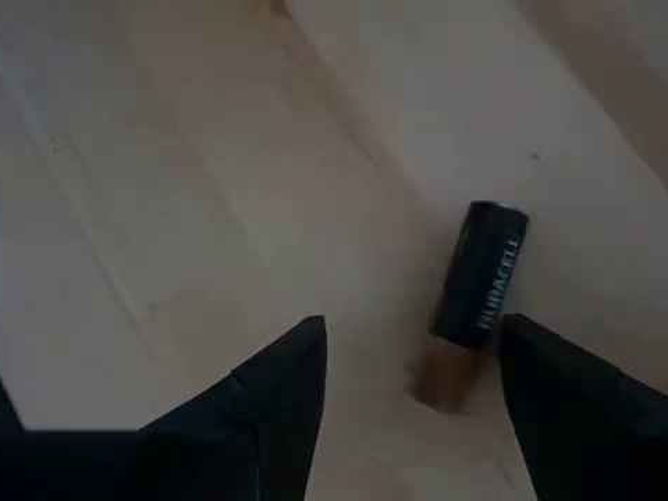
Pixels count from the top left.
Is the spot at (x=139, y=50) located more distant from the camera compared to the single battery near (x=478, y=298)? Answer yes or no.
Yes
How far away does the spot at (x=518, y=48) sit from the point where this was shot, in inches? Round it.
About 4in
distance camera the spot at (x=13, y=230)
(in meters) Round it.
About 0.15m
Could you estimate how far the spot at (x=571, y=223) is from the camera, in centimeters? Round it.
About 10cm
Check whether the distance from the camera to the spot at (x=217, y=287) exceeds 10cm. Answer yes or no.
Yes
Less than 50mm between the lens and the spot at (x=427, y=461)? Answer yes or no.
No
